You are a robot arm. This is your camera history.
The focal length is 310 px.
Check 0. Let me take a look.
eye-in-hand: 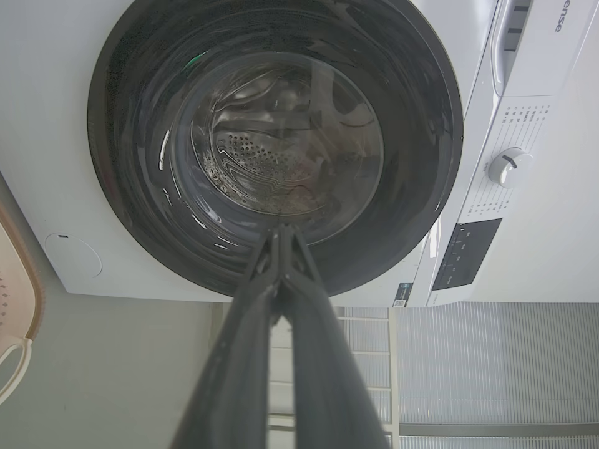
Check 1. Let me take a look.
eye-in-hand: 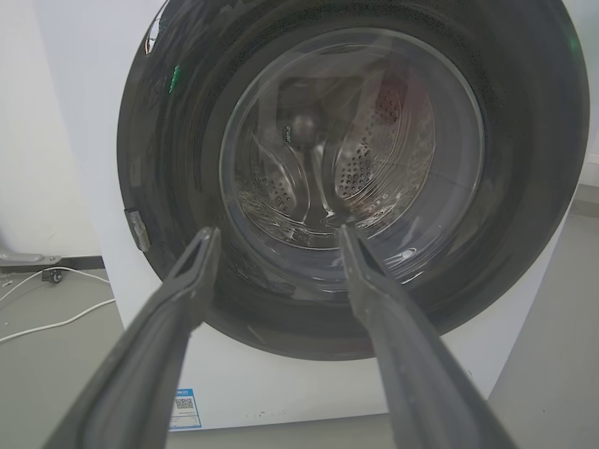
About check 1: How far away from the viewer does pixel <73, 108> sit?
12 inches.
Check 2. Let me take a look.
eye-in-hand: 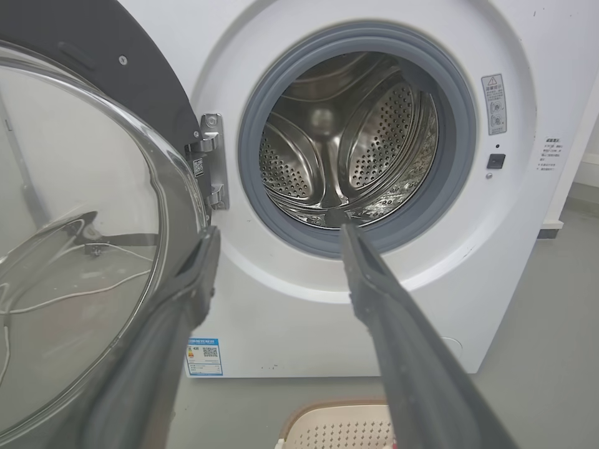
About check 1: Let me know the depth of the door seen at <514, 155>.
13 inches.
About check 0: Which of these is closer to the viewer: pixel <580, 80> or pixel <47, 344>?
Pixel <580, 80>.
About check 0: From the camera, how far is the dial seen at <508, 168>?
17 inches.
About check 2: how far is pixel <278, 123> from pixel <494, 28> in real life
20 inches.
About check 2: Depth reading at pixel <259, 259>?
21 inches.
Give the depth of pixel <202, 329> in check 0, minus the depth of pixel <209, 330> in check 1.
44 inches.
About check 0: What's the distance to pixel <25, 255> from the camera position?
15 inches.
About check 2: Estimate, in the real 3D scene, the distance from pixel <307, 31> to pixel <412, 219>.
13 inches.
